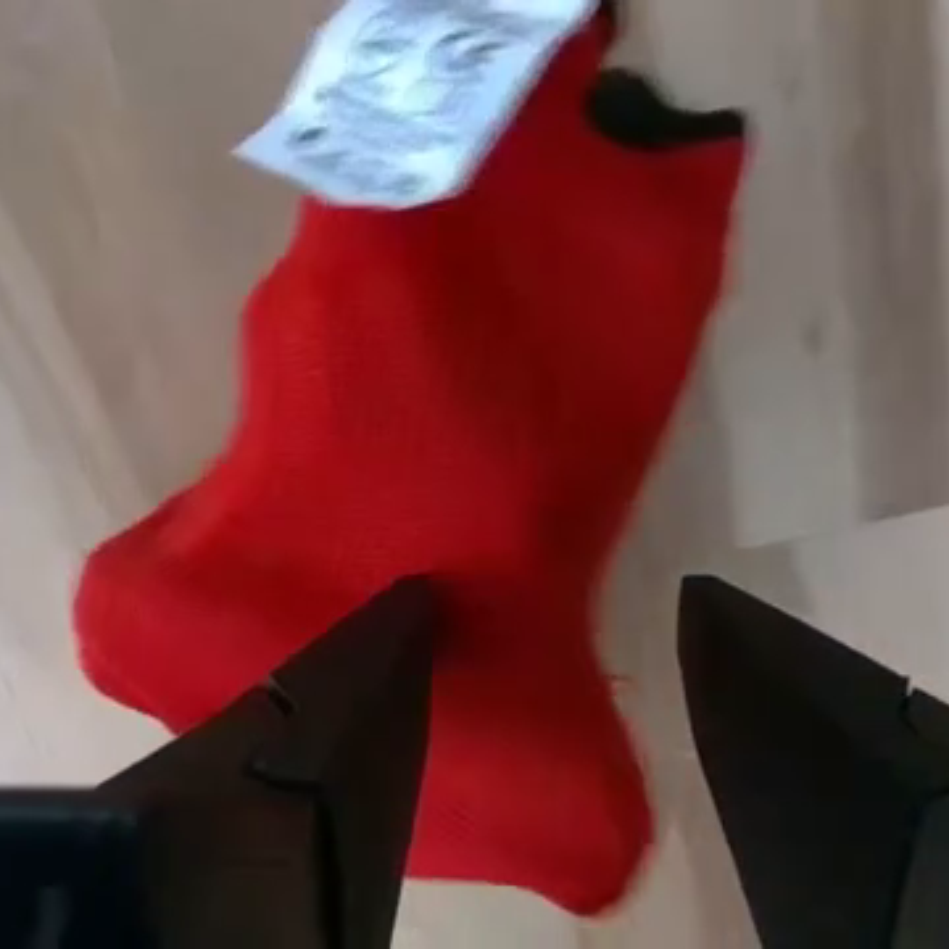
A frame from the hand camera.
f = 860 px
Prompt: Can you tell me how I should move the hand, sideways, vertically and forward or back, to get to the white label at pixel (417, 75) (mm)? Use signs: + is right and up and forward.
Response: -17, 66, 14

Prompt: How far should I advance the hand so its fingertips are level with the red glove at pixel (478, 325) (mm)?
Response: 18

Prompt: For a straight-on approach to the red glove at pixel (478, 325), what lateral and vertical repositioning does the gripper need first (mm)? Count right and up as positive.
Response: -10, 36

